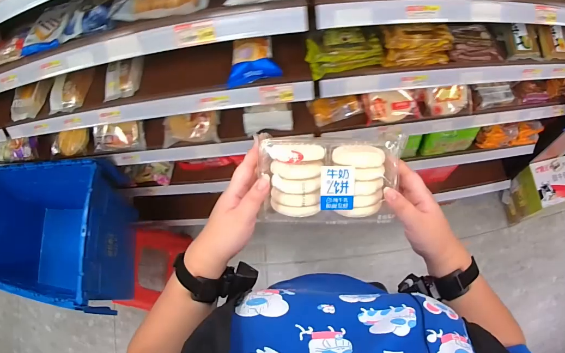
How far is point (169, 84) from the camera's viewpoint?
0.664 m

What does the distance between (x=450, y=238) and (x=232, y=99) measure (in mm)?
489

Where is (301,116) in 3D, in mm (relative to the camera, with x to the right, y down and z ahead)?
(51, -157, 873)

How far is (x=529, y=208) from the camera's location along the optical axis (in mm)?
1127

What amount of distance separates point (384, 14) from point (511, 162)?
108.5 centimetres

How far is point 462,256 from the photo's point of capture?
38.4 centimetres

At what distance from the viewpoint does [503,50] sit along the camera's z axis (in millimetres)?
617

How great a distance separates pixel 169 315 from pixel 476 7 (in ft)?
2.262

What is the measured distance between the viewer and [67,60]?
0.531 metres

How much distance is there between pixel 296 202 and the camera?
405 millimetres

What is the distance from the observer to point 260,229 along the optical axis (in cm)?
152.0

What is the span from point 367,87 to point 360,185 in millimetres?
354

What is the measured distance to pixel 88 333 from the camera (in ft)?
4.668

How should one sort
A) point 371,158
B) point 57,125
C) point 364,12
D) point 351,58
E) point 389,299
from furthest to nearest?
point 57,125 > point 351,58 > point 364,12 > point 371,158 > point 389,299

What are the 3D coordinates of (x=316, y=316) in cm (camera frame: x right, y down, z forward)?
(3.3, 14.4, 32.3)

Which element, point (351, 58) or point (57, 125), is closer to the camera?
point (351, 58)

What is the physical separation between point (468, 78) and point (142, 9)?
0.693 m

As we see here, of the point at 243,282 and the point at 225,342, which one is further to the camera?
the point at 243,282

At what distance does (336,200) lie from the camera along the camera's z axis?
0.400m

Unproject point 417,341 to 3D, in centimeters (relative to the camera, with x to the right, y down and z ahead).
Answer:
(12.4, 16.1, 27.3)

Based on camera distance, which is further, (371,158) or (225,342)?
(371,158)

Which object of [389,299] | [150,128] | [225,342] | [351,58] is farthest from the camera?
[150,128]

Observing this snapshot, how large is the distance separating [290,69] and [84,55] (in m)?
0.416
